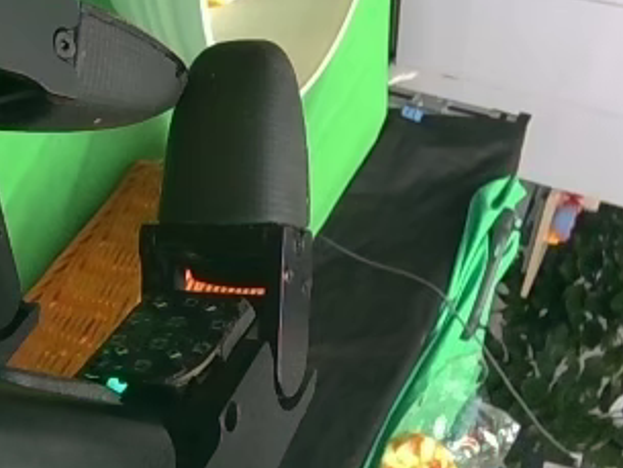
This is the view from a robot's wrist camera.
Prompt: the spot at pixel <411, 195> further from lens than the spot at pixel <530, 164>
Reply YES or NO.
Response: NO

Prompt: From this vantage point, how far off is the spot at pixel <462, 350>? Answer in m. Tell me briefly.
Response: The depth of the spot at pixel <462, 350> is 1.17m.

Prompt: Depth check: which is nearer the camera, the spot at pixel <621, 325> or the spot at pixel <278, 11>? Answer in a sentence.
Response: Of the spot at pixel <621, 325> and the spot at pixel <278, 11>, the one in front from the camera's view is the spot at pixel <278, 11>.

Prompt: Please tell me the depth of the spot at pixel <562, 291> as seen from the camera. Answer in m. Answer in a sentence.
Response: From the lens, the spot at pixel <562, 291> is about 4.41m away.

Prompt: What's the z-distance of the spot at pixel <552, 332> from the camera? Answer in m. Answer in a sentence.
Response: Seen from the camera, the spot at pixel <552, 332> lies at a depth of 4.42m.

